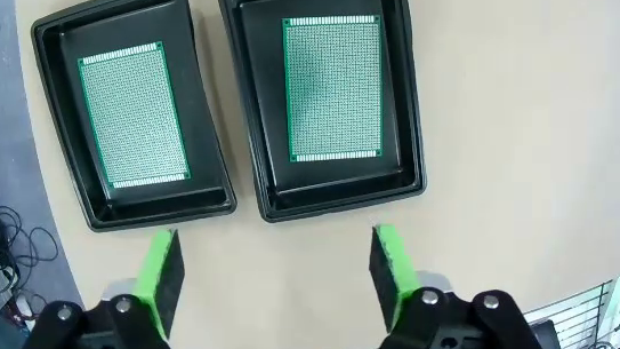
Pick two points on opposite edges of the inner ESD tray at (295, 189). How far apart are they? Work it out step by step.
Actual span ≈ 13.4 cm
Opposite edges: (242, 104), (413, 74)
Span in pixels = √((413 − 242)² + (104 − 74)²) = 174 px
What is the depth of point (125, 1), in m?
0.29
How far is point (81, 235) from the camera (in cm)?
36.3
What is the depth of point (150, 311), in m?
0.10
